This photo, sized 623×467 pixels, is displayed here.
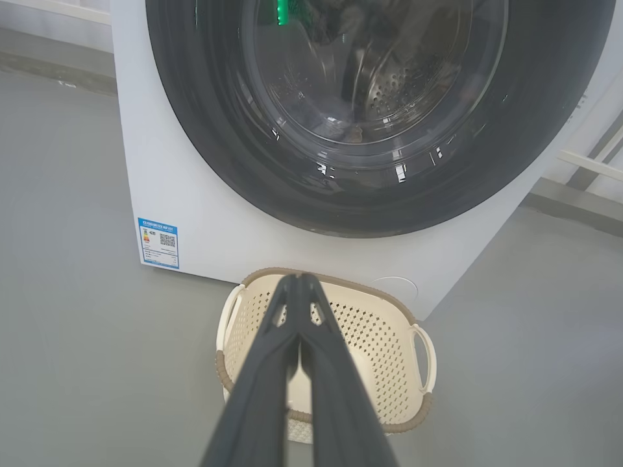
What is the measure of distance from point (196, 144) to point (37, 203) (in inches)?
20.31

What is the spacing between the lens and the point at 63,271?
21.90 inches

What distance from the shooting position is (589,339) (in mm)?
743

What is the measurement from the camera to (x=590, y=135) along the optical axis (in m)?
1.282

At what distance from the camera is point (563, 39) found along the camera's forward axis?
0.302 meters

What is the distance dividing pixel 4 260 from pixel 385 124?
0.679 meters

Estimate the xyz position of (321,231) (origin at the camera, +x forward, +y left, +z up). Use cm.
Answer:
(47.1, -1.5, 0.2)

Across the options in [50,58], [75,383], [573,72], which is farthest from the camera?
[50,58]

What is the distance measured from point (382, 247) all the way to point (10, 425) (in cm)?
55.7

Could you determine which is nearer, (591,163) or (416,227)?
(416,227)

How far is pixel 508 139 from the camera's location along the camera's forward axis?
1.197ft

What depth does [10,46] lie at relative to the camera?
1.034 metres

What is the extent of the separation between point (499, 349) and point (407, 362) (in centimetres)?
30.8

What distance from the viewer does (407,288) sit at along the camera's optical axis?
593 mm

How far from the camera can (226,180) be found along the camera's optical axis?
16.88 inches

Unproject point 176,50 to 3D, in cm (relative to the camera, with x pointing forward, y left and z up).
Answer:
(32.6, 14.2, 19.3)

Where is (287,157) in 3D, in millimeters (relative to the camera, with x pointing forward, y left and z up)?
(428, 32, 102)

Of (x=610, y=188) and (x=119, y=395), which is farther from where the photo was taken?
(x=610, y=188)

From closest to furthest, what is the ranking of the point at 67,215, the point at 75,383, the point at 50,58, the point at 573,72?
1. the point at 573,72
2. the point at 75,383
3. the point at 67,215
4. the point at 50,58

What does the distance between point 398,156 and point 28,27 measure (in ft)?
4.907

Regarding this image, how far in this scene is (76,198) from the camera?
0.705 meters

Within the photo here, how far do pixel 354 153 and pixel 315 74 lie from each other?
0.113 metres
